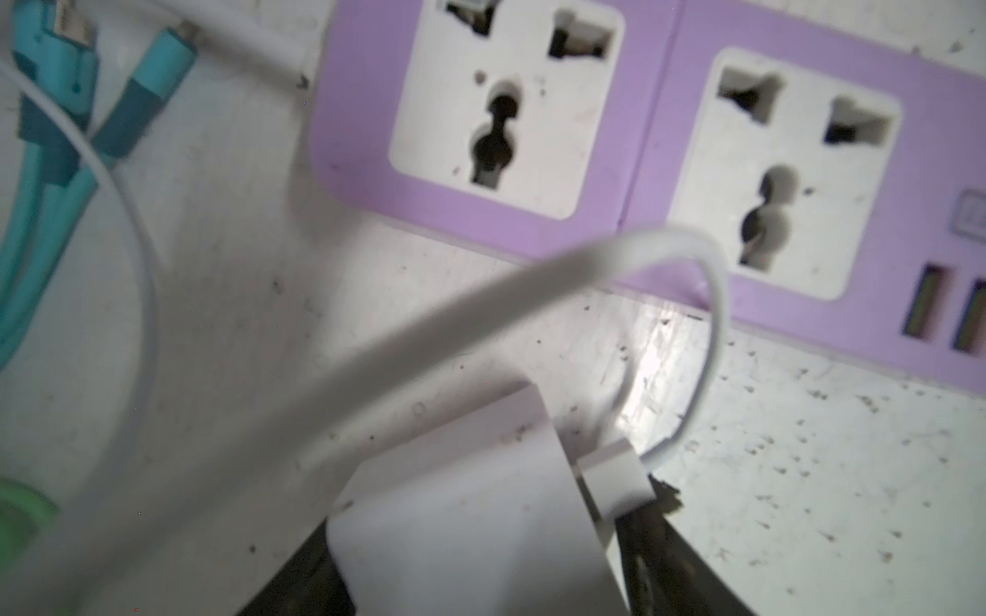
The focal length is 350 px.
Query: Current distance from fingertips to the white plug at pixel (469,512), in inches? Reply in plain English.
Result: The white plug at pixel (469,512) sits 1.2 inches from the gripper's fingertips.
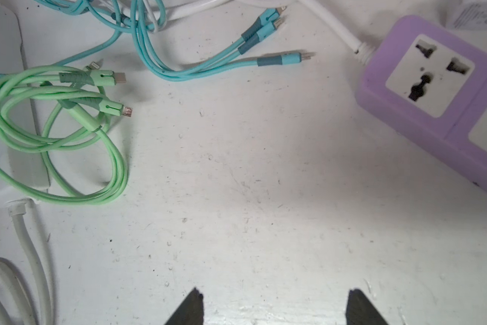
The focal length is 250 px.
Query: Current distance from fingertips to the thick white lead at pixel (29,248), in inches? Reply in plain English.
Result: The thick white lead at pixel (29,248) sits 10.2 inches from the gripper's fingertips.
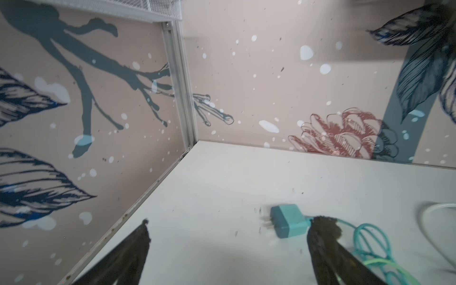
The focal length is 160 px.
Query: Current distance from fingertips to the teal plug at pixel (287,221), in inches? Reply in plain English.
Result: The teal plug at pixel (287,221) sits 7.6 inches from the gripper's fingertips.
